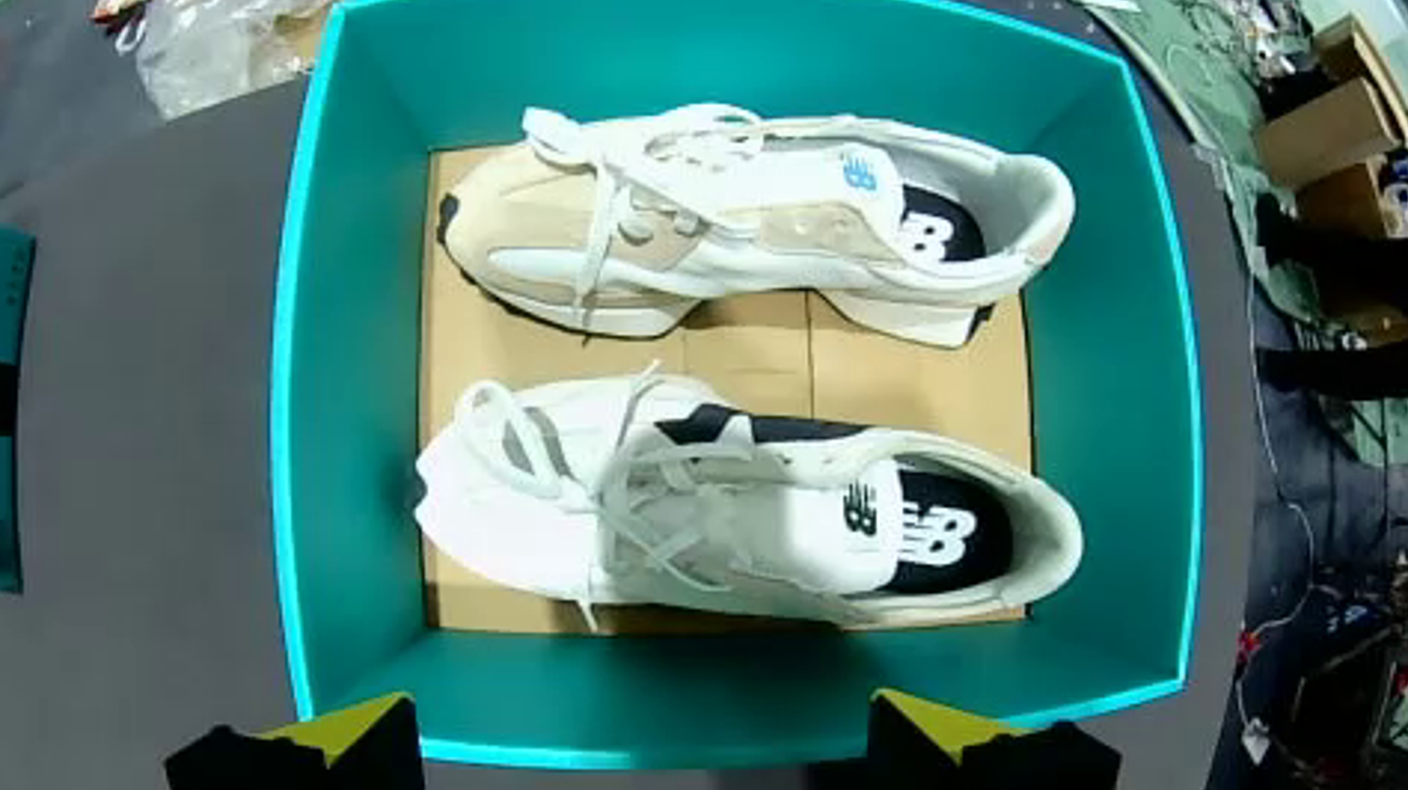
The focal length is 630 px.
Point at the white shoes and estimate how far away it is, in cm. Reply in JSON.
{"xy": [750, 506], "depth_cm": 23.1}
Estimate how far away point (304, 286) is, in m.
0.19
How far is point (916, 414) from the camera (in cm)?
32.2
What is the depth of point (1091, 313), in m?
0.26
